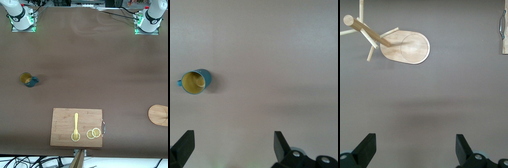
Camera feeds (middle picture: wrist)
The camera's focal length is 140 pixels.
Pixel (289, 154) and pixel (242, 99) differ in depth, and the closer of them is pixel (289, 154).
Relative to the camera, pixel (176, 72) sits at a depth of 525mm.
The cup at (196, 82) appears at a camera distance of 533mm.
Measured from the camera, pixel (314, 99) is 583mm away.
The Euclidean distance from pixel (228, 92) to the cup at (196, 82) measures 139mm.
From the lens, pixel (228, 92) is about 555mm away.
